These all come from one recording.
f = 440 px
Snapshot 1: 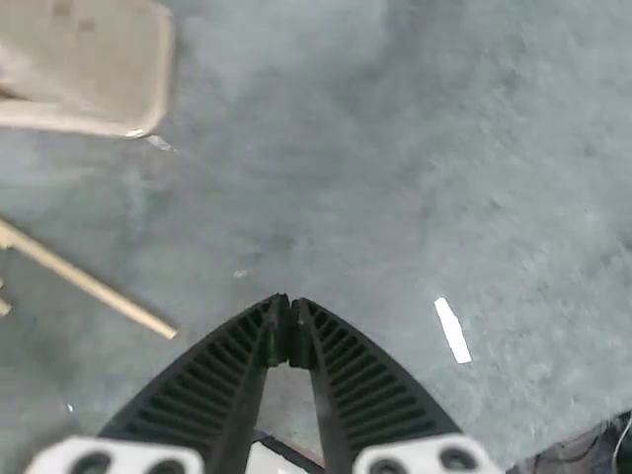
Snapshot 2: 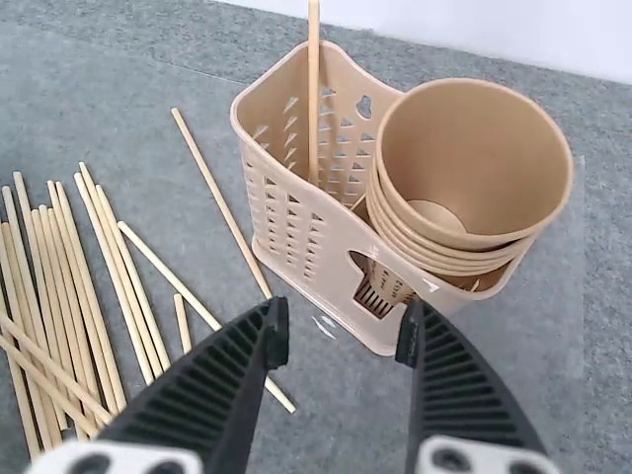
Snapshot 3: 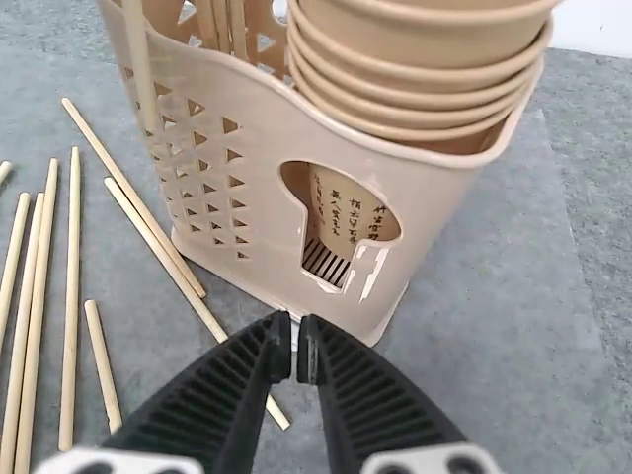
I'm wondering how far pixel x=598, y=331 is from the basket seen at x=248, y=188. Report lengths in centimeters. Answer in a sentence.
In the real scene, the basket seen at x=248, y=188 and pixel x=598, y=331 are separated by 23.3 cm, point to point.

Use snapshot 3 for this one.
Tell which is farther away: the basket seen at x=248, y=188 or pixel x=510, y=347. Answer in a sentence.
Of the basket seen at x=248, y=188 and pixel x=510, y=347, the one sitting further away is pixel x=510, y=347.

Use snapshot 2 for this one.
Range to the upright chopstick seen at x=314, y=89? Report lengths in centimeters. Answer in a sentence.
The z-distance from the camera to the upright chopstick seen at x=314, y=89 is 24.9 cm.

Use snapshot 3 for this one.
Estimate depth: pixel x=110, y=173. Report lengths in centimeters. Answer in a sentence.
Pixel x=110, y=173 appears at a camera distance of 29.2 cm.

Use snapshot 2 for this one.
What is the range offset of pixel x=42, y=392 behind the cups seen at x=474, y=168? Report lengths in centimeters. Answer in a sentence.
With the cups seen at x=474, y=168 set to zero depth, pixel x=42, y=392 sits at 8.3 cm.

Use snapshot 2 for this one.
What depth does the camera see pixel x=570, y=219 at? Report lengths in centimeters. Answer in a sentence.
The distance from the camera to pixel x=570, y=219 comes out to 39.4 cm.

